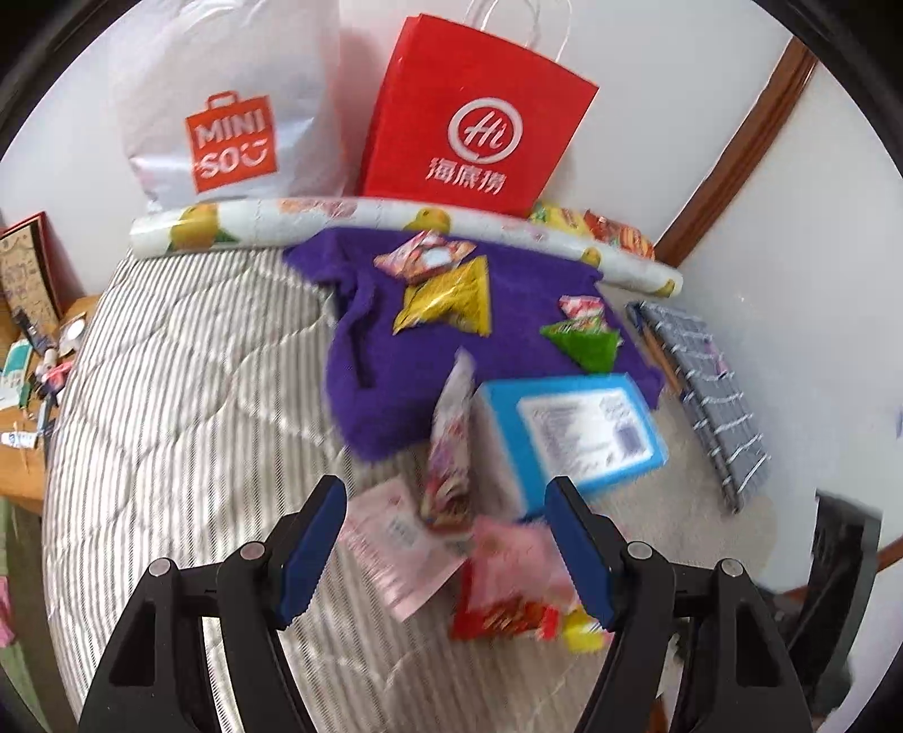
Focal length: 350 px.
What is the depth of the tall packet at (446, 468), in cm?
22.6
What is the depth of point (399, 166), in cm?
32.6
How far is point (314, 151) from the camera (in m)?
0.265
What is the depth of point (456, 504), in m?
0.208
